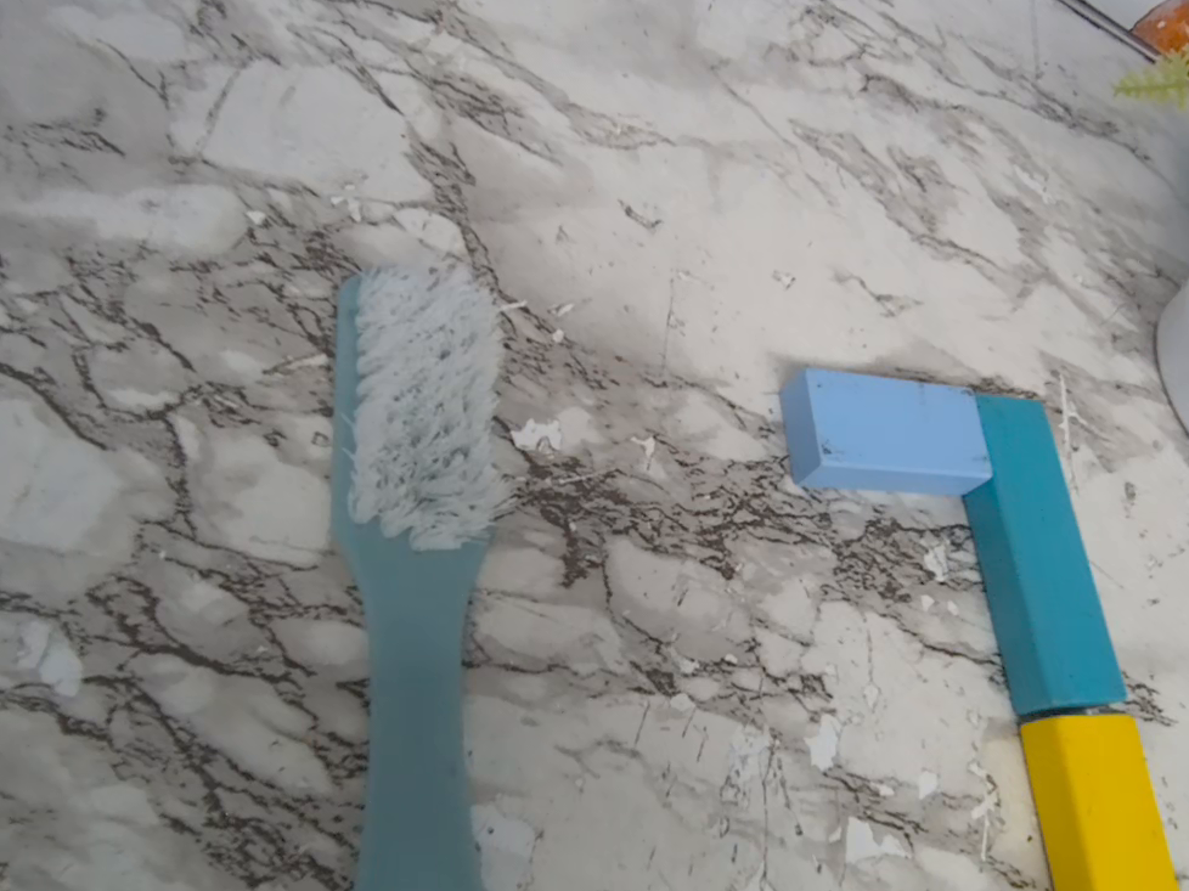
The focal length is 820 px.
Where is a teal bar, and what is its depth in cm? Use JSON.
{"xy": [1040, 560], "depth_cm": 23.7}
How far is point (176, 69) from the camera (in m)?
0.204
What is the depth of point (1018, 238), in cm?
31.5
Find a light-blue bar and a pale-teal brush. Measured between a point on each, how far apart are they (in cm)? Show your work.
Light-blue bar: at (882, 429), depth ≈ 23.2 cm
Pale-teal brush: at (413, 672), depth ≈ 17.1 cm
Offset across the image ≈ 12.4 cm
Depth offset = 23.2 - 17.1 = 6.1 cm
Straight-line distance = sqrt(offset across the image^2 + depth offset^2) = sqrt(12.4^2 + 6.1^2) = 13.8 cm
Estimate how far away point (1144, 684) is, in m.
0.258
